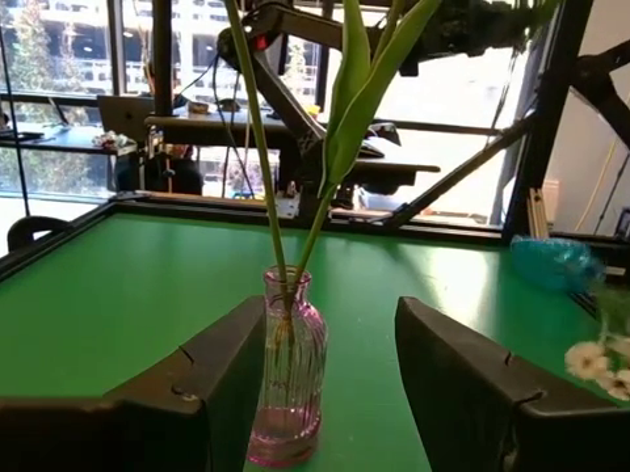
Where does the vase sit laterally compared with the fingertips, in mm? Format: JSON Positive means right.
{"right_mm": -16}
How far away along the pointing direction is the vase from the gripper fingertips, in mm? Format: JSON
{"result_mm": 111}
